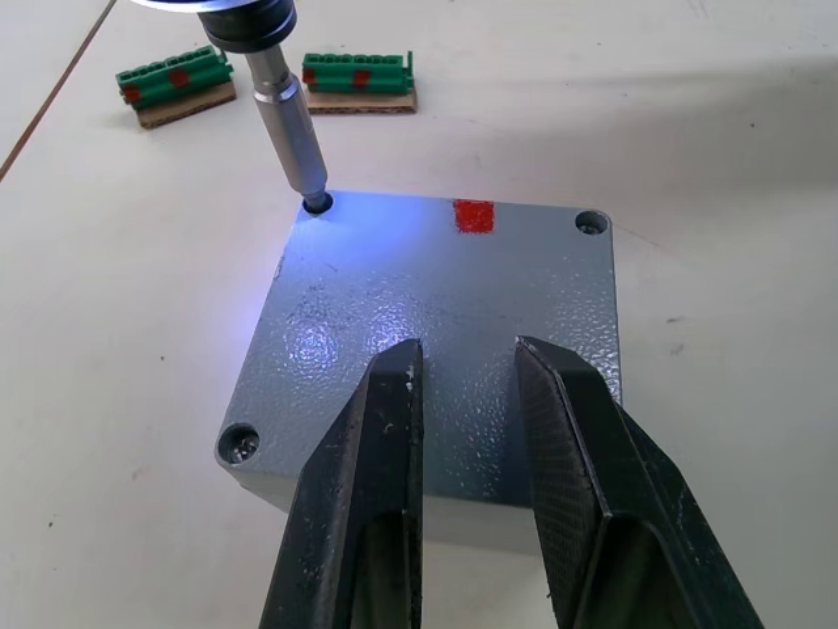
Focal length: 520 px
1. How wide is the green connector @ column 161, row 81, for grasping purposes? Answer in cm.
Looks like 1.7 cm.
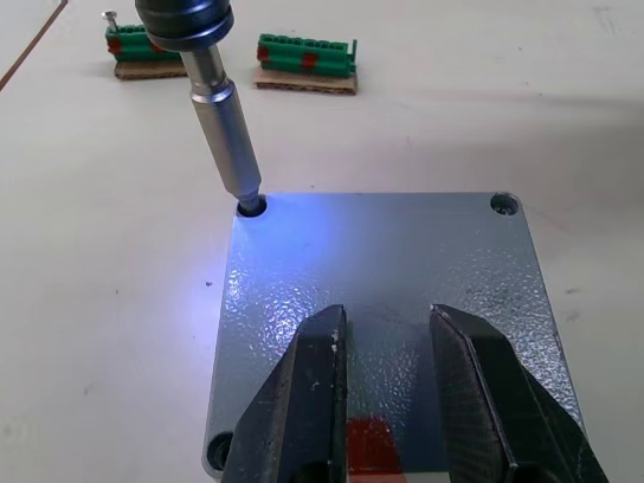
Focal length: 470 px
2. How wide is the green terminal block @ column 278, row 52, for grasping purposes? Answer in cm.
Looks like 1.7 cm.
